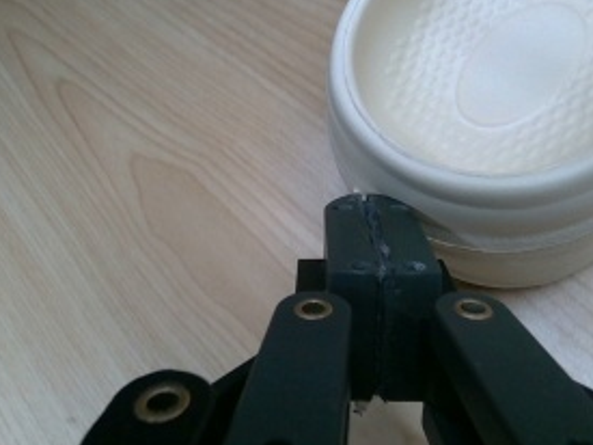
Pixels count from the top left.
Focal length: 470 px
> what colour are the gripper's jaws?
the gripper's jaws are black.
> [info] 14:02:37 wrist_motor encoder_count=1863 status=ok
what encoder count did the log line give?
1863
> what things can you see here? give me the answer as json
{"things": ["round white container", "black gripper", "light wood-grain surface"]}
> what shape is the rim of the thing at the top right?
its rim is round.
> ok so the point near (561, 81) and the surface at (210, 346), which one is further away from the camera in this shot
surface at (210, 346)
